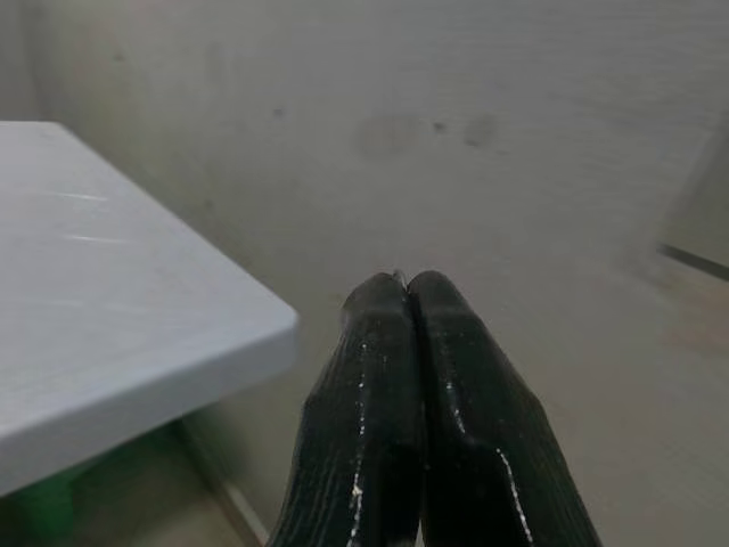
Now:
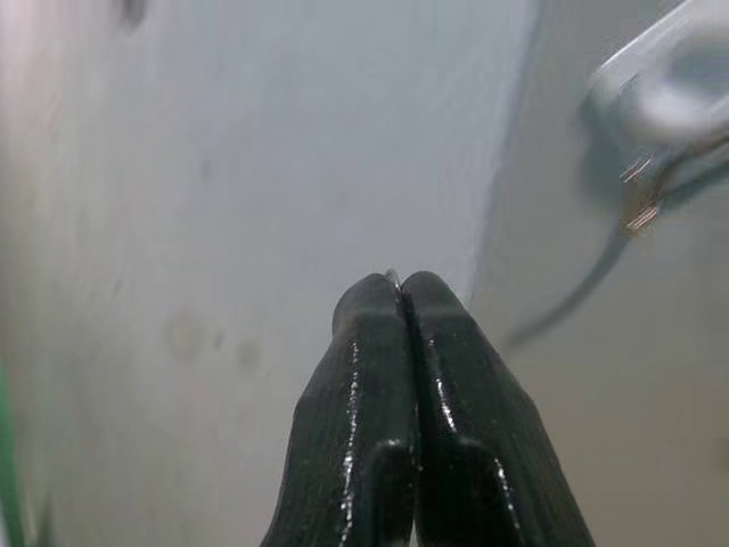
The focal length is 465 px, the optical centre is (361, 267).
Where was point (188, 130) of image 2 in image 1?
out of view
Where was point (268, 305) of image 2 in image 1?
[506, 84]
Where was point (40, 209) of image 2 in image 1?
[135, 67]
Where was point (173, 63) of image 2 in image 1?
out of view
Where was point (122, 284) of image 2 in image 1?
[281, 114]
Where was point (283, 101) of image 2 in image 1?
out of view
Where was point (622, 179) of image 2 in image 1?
out of view
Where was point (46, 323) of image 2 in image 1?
[154, 181]
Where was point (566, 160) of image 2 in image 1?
out of view
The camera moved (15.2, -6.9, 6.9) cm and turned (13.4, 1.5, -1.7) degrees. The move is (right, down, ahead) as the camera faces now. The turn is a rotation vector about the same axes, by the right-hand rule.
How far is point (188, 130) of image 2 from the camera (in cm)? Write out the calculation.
In image 1: out of view, so can't triangulate
Estimated depth ≈ 35.8 cm
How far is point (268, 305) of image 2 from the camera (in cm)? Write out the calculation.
In image 1: (506, 84)
Lens distortion: small
Without the rotation = (506, 84) rotated by (-13.4, -1.5, 1.7) degrees = (488, 206)
Disparity in x = 488 - 268 = 220 px
Pixels from centre = 488 - 361 = 127 px
Depth = (focal length × move right - pixels from centre × move ahead) / disparity = (465 × 15.2 - 127 × 6.9) / 220 = (7068 - 876.3) / 220 = 6191.7 / 220 = 28.1 cm
